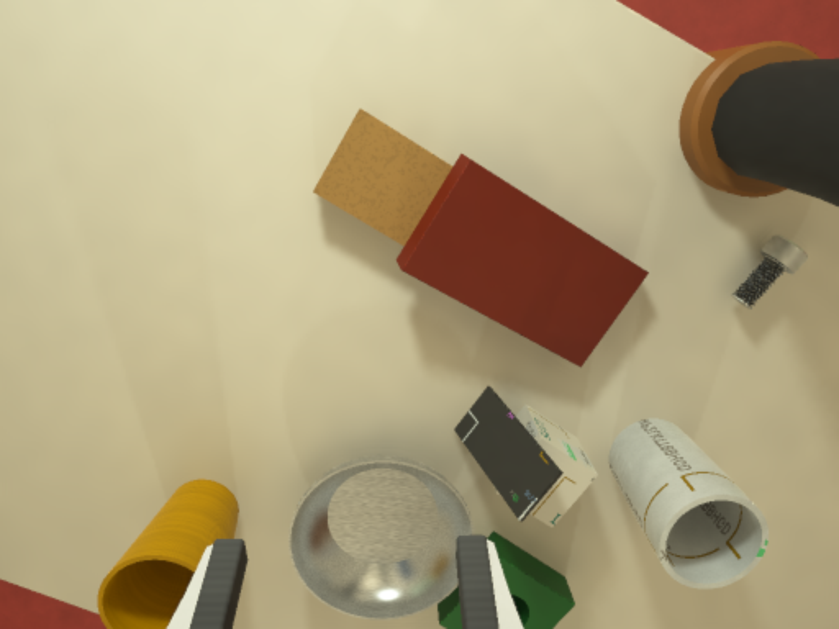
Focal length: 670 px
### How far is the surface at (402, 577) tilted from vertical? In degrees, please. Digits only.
50

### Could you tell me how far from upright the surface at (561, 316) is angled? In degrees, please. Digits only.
80

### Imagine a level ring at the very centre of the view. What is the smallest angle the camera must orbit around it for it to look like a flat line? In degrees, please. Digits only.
73

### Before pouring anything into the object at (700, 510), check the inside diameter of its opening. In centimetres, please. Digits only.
5.6

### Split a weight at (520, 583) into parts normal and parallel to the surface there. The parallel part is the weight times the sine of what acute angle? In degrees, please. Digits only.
1

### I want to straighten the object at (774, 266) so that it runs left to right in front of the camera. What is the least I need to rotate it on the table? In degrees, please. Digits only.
54

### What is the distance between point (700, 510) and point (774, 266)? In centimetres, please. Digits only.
16.8

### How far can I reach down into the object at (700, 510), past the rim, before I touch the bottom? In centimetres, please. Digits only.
9.8

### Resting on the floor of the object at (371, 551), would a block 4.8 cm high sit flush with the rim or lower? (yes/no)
no

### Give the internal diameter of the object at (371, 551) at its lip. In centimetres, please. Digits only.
12.2

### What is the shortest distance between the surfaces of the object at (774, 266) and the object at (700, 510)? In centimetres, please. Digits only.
9.4

